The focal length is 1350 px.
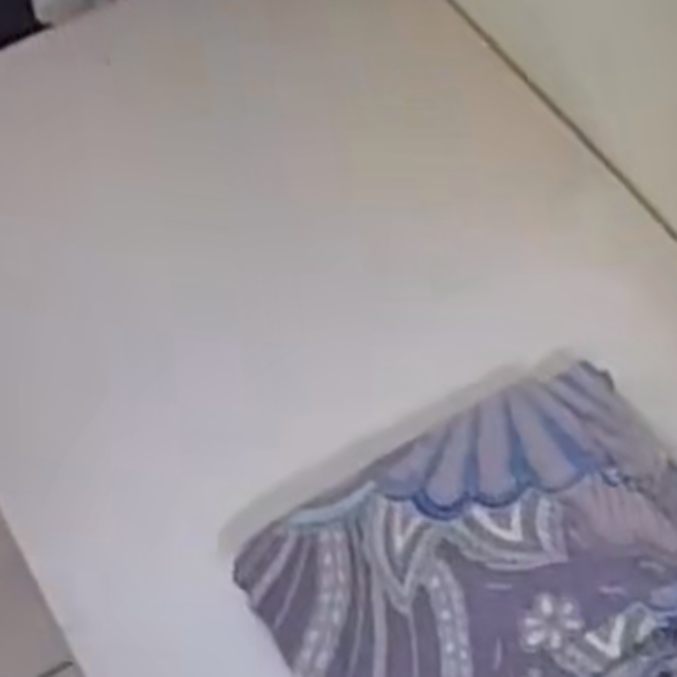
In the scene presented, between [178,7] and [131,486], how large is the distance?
1.676 feet

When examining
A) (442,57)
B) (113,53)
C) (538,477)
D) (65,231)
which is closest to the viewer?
(538,477)

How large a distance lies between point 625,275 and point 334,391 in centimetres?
35.7

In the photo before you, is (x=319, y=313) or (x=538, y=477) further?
(x=319, y=313)

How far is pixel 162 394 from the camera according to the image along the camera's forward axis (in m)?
1.381

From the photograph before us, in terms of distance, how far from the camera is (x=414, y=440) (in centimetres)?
84.1

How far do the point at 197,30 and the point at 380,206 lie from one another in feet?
0.714

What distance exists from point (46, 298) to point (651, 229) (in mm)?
650

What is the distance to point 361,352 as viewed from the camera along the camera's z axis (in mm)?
1268

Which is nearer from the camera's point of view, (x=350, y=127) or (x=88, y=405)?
(x=350, y=127)

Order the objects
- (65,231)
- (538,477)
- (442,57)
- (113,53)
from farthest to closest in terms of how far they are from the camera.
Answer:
(65,231) → (113,53) → (442,57) → (538,477)

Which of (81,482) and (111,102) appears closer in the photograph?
(111,102)

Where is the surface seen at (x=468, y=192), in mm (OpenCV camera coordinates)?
(109, -122, 1133)

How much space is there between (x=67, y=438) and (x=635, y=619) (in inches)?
31.75

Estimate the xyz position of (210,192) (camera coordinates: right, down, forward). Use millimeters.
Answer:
(-119, -136, 1280)

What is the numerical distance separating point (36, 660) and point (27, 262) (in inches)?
24.34

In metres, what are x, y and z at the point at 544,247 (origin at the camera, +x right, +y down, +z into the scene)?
(0.168, -0.075, 1.099)

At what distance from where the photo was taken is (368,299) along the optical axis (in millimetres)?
1245

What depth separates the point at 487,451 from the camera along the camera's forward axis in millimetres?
819

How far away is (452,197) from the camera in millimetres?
1148

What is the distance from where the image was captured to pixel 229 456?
1.379m

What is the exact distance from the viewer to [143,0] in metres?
1.167

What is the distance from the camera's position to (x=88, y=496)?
1.434 m
